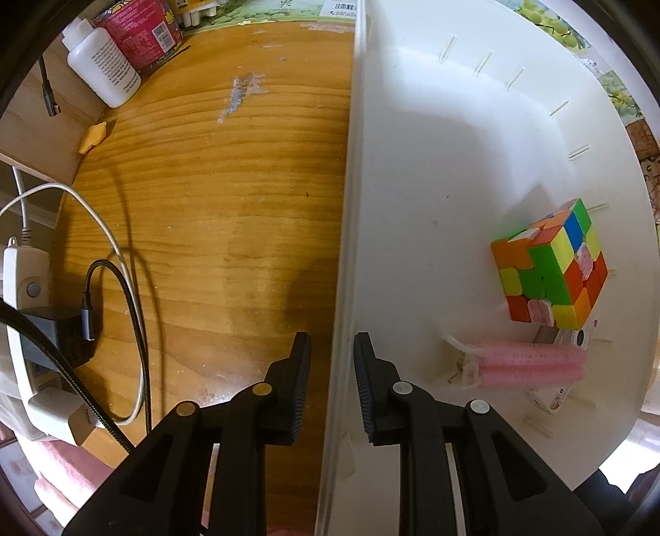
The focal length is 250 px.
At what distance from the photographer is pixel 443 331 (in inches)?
11.63

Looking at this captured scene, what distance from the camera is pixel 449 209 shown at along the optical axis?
307 mm

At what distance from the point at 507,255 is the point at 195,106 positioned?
0.526 meters

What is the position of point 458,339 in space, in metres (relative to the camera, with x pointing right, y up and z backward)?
(0.168, -0.084, -0.295)

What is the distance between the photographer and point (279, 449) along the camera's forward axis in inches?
11.18

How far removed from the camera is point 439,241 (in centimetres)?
30.4

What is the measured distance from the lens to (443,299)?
29.9 centimetres

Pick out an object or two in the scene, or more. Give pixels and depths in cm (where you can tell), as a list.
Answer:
- red can [142, 32]
- white bottle [103, 66]
- multicoloured puzzle cube [551, 270]
- white plastic organizer box [433, 173]: 30.9 cm
- power strip [24, 288]
- small white box [573, 342]

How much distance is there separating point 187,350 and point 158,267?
120mm

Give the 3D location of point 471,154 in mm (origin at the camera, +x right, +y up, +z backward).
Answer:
(216, 187, -312)

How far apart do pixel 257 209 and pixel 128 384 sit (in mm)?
341

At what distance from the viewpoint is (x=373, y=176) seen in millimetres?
307

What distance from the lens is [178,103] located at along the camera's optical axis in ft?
1.018

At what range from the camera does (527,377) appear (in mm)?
221

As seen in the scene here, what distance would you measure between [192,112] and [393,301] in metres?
0.432
